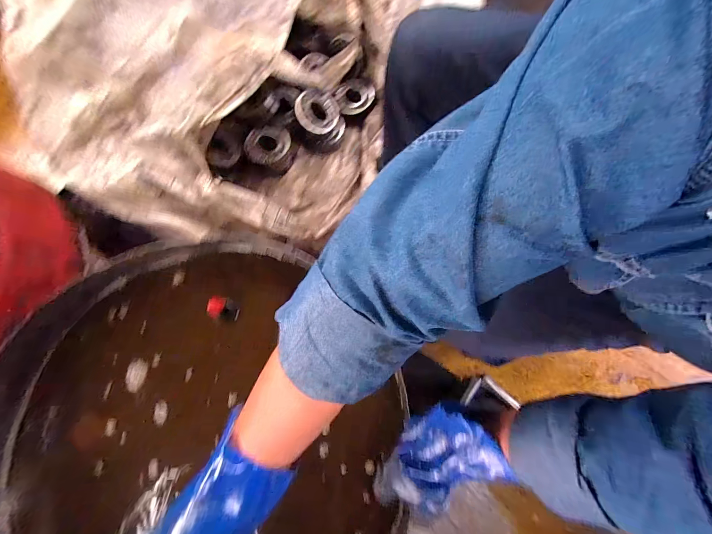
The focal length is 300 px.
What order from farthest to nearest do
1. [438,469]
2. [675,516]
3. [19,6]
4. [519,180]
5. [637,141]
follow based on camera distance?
[19,6]
[438,469]
[675,516]
[519,180]
[637,141]

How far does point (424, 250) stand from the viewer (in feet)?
0.55

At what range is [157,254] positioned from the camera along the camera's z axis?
49.5cm

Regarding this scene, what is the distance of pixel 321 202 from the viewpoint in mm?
837

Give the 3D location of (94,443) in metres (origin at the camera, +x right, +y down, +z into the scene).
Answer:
(-0.359, 0.242, 0.415)

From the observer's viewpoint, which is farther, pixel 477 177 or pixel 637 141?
pixel 477 177

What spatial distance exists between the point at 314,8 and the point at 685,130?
2.991 ft

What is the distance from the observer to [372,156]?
2.585ft

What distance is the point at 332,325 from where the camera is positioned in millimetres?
199

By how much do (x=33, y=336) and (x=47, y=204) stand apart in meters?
0.26

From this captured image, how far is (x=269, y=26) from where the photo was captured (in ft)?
2.42

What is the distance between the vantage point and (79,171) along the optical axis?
545 millimetres

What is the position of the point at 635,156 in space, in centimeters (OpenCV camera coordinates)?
(10.2, -4.0, 11.0)

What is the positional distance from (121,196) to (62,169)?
116mm

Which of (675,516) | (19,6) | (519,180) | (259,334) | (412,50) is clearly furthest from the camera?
(19,6)

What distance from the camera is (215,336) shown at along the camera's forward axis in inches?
19.27

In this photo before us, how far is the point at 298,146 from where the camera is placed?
2.744 ft

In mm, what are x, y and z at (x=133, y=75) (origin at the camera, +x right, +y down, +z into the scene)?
(-454, -391, 619)

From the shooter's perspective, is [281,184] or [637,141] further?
[281,184]

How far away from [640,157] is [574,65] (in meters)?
0.04

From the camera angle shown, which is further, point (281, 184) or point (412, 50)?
point (281, 184)

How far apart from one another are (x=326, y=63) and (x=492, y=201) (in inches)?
31.81

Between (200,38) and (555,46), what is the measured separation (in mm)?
793
